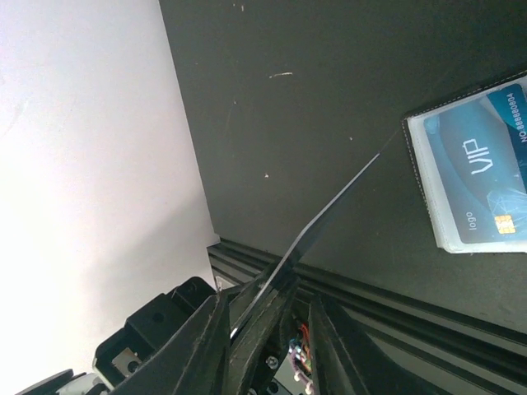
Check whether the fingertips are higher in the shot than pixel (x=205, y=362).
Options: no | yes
yes

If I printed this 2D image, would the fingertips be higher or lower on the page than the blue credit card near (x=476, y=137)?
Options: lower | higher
lower

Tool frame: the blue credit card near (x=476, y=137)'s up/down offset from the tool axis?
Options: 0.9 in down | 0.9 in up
0.9 in up

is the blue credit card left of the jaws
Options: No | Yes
No

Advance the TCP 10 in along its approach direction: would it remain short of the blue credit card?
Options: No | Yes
No

